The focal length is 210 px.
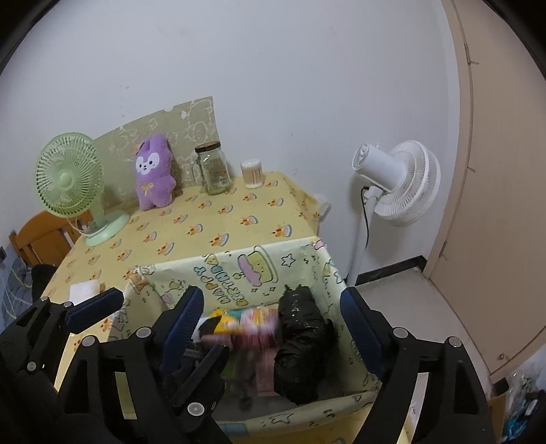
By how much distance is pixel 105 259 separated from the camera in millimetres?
382

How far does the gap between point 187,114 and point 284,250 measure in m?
0.566

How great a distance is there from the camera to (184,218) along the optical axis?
47.6cm

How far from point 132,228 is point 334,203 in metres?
0.690

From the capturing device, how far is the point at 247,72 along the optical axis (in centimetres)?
48.3

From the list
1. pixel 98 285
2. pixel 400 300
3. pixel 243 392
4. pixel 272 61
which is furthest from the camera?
pixel 400 300

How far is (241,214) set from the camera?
0.453 metres

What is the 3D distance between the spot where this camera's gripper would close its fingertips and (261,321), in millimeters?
67

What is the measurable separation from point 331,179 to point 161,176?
563mm

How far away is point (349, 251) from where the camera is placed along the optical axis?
92.9cm

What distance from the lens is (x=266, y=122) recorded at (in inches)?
22.89

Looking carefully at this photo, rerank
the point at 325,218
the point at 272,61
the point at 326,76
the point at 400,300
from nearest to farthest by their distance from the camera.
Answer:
the point at 272,61 < the point at 326,76 < the point at 325,218 < the point at 400,300

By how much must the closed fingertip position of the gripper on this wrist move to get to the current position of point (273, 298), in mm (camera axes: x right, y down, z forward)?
(2, 33, 93)

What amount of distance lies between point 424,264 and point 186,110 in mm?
1434

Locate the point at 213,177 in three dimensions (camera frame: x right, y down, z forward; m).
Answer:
(-0.156, -0.154, 0.538)

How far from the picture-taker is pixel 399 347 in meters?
0.061

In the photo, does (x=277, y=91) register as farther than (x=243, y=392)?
Yes

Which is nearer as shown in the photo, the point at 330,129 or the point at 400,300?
the point at 330,129

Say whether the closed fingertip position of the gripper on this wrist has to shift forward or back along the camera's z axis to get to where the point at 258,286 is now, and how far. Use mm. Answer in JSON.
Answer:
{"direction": "forward", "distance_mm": 81}

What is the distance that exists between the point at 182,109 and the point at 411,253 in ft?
4.230

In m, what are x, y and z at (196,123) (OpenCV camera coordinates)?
(-0.228, -0.336, 0.547)

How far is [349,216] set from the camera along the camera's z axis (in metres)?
0.816

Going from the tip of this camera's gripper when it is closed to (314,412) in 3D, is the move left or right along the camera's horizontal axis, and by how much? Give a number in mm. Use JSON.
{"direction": "right", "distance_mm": 21}

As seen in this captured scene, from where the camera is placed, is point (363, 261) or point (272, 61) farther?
point (363, 261)

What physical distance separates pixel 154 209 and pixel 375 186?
2.195ft

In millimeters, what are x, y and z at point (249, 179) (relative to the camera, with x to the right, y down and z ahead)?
(-60, -150, 561)

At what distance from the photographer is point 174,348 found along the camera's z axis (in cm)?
7.2
